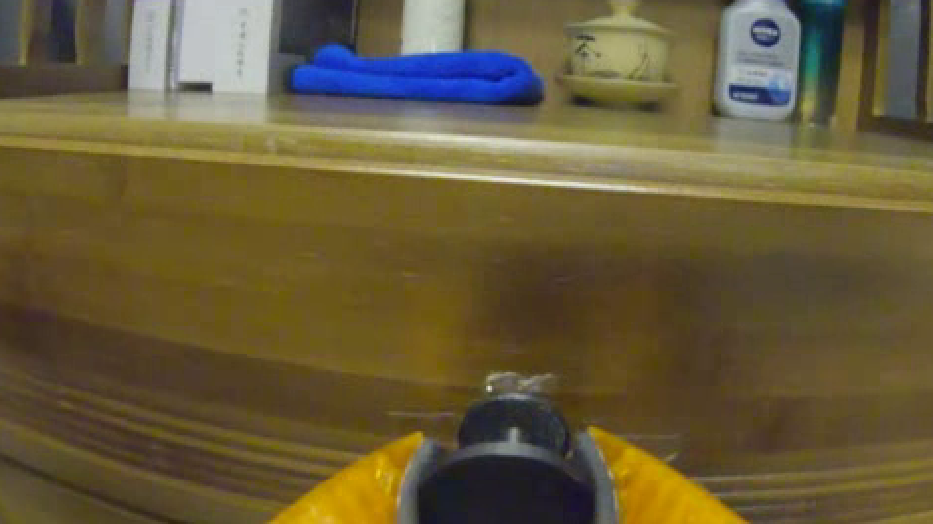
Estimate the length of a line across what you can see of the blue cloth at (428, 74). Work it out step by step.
Actual size: about 13.8 cm
Endpoints: (298, 67), (540, 80)
Size in pixels = sqrt((540 - 298)^2 + (80 - 67)^2) = 242 px
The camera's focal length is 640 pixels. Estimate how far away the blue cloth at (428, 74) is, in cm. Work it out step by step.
Distance = focal length * actual size / size in pixels = 640 * 13.8 / 242 = 36.5 cm
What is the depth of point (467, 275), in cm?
14.5
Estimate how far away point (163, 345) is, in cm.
15.2
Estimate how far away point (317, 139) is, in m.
0.154
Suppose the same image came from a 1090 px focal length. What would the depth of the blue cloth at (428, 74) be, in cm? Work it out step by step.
Distance = focal length * actual size / size in pixels = 1090 * 13.8 / 242 = 62.2 cm
